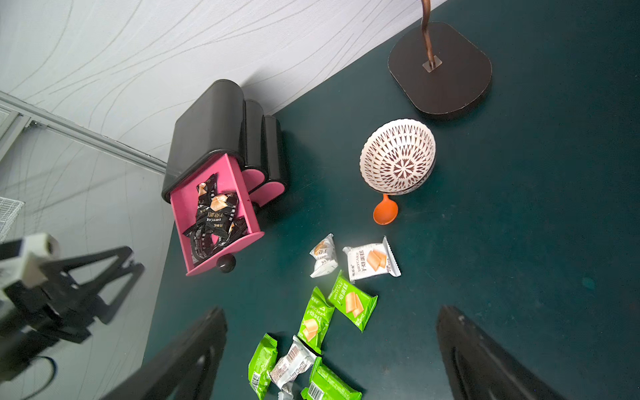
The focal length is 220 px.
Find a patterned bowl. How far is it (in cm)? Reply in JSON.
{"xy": [398, 156], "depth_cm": 37.6}
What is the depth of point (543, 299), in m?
0.244
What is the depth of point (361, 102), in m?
0.487
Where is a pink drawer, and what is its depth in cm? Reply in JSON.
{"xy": [238, 183], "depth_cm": 40.4}
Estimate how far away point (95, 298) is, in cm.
30.1
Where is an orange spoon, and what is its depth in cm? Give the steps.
Location: (385, 211)
Opposite edges: (378, 224), (392, 200)
Apparent span = √((392 − 378)² + (224 − 200)²) = 28 px
True span ≈ 4.3 cm
Depth = focal length × true span / apparent span = 220 × 4.3 / 28 = 33.8 cm
